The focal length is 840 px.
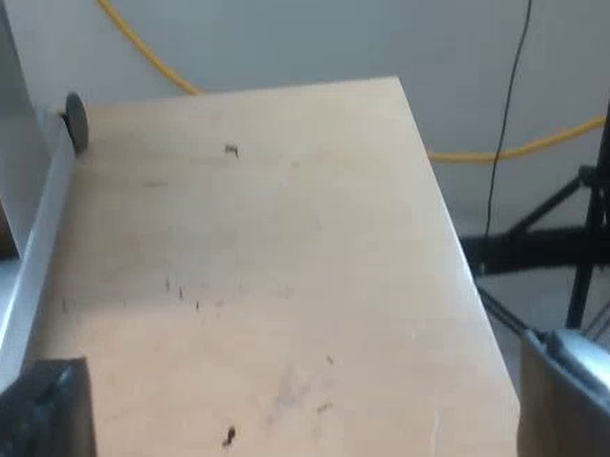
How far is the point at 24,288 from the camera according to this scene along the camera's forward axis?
51.1cm

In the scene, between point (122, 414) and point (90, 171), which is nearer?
point (122, 414)

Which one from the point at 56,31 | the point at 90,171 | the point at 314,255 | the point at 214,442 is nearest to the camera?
the point at 214,442

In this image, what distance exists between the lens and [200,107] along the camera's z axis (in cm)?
76.7

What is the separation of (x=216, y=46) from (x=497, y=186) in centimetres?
56.5

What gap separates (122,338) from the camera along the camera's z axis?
1.759 feet

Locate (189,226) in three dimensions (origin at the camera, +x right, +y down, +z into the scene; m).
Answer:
(-0.086, -0.002, 0.627)

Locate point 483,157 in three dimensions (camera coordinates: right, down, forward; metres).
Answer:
(0.300, -0.121, 1.431)

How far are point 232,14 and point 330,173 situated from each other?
618mm

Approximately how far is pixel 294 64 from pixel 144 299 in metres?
0.779

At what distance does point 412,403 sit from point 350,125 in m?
0.311

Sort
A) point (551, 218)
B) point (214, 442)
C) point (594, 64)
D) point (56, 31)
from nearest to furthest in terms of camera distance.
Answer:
point (214, 442) → point (56, 31) → point (594, 64) → point (551, 218)

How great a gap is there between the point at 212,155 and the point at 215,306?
7.27 inches

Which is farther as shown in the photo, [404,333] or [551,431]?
[404,333]

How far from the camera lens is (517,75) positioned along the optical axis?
53.29 inches

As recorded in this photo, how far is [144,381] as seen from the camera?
19.92 inches

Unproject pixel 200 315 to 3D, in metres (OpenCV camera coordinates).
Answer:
(-0.068, 0.056, 0.549)

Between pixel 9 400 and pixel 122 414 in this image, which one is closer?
pixel 9 400

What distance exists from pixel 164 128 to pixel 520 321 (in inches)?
40.02

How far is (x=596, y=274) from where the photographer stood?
163.1cm

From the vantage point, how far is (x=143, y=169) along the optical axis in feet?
2.262

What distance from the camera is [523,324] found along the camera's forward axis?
1.579 m

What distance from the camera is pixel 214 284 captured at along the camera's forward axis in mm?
572
